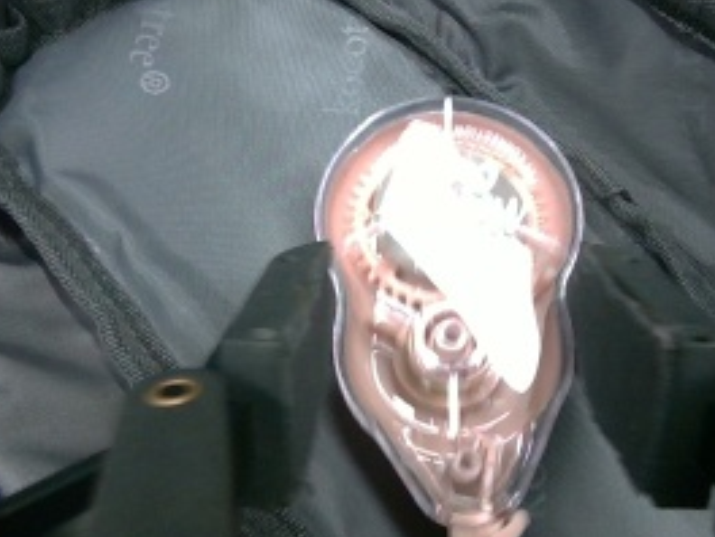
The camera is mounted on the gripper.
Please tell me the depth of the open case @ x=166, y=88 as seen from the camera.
around 13.9 cm
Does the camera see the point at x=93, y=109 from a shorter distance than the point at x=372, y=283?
no
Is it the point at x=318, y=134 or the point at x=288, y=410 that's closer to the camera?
the point at x=288, y=410
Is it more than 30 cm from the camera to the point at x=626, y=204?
no
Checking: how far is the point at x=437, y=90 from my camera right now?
around 13.8 cm
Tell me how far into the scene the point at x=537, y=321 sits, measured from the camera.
around 9.3 cm
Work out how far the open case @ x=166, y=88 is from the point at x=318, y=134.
around 3.7 cm
